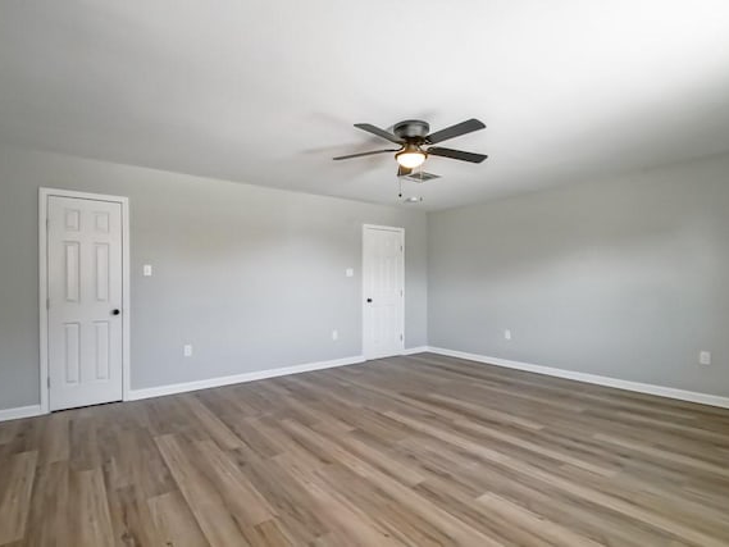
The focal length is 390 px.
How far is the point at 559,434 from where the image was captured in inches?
125

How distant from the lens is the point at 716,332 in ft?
13.0

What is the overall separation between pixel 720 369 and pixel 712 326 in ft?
1.39

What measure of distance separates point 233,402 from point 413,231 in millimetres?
4073

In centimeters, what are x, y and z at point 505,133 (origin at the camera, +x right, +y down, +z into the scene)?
(117, -116, 329)

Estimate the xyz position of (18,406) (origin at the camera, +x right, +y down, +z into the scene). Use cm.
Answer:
(-319, 123, 351)

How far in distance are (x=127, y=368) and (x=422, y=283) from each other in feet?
15.0

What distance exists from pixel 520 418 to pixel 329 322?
2.90 m

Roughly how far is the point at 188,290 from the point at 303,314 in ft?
5.08

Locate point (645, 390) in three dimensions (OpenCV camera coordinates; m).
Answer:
(3.08, 1.28, 4.38)

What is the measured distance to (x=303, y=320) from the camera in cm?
538

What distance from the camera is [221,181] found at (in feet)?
15.3

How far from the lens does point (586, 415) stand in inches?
144

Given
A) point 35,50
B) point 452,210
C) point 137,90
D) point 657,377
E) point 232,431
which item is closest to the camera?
point 35,50

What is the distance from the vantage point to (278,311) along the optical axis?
203 inches

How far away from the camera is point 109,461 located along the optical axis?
2.65 meters

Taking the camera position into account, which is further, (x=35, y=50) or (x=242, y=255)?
(x=242, y=255)

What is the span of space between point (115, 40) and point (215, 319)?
3.22m

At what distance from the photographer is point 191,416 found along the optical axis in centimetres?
355

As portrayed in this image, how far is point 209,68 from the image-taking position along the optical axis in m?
2.25

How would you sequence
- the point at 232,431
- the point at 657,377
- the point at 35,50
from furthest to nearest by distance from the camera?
the point at 657,377 → the point at 232,431 → the point at 35,50

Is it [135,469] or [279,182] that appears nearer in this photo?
[135,469]

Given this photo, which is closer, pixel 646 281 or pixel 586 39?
pixel 586 39
